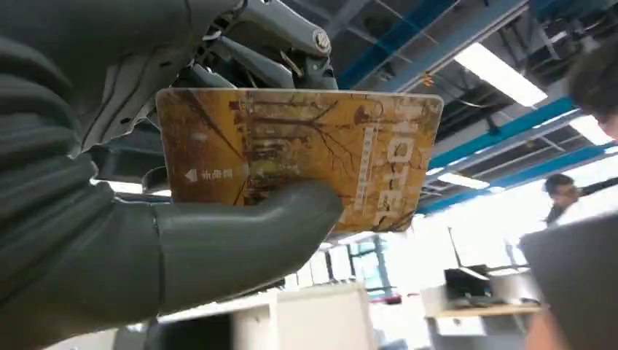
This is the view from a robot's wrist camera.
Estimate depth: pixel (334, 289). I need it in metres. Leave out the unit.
0.499
